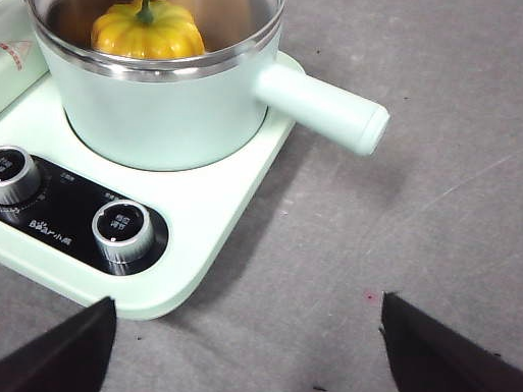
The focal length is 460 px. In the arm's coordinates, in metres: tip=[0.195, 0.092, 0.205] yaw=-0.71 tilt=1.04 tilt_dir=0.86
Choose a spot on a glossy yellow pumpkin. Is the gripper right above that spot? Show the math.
Glossy yellow pumpkin: at (143, 29)
Going straight down, the gripper lands: below the image
Error right in the image ≈ -0.073 m
Error up in the image ≈ 0.240 m
Image right, in the arm's axes = (cos(yaw), sin(yaw)) = (cos(-0.71), sin(-0.71)) = (0.758, -0.652)
Image up, in the arm's axes = (-sin(yaw), cos(yaw)) = (0.652, 0.758)
Move = error right × image right + error up × image up = -0.073 × (0.758, -0.652) + 0.240 × (0.652, 0.758) = (0.101, 0.230) m
Goal = tip + move = (0.195, 0.092) + (0.101, 0.230) = (0.296, 0.322) m
Distance to move = √(0.101² + 0.230²) = 0.251 m
Lined up (within 0.02 m)? 0.251 ≥ 0.02, so no
